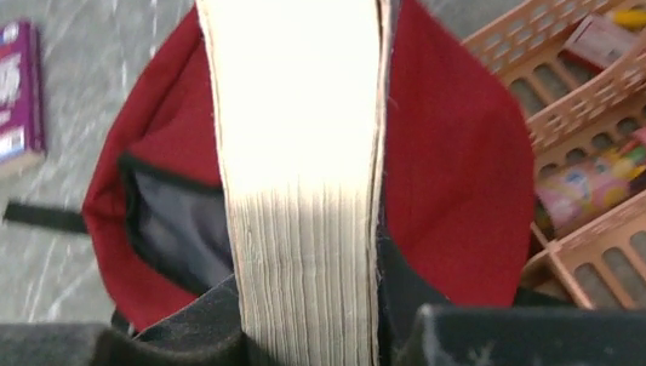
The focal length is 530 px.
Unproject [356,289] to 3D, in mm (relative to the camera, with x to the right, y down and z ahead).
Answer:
(5, 15, 74)

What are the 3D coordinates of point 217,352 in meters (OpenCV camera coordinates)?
(-0.013, 0.020, 0.065)

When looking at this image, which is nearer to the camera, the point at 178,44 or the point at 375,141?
the point at 375,141

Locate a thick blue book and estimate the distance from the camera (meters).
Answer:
(302, 129), 0.066 meters

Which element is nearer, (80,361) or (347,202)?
(80,361)

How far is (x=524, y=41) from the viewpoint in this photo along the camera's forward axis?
41.9 cm

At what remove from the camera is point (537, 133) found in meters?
0.38

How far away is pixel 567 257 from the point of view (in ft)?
1.26

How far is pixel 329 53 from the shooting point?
6.2cm

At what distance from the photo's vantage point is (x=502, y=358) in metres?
0.03

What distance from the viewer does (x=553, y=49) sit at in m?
0.44

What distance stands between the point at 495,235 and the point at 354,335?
9.49 inches

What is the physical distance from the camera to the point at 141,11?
643 mm

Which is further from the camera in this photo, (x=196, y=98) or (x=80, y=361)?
(x=196, y=98)

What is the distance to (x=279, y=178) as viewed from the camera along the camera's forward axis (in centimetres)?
6.9

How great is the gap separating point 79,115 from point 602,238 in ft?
1.84

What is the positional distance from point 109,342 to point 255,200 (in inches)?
1.26
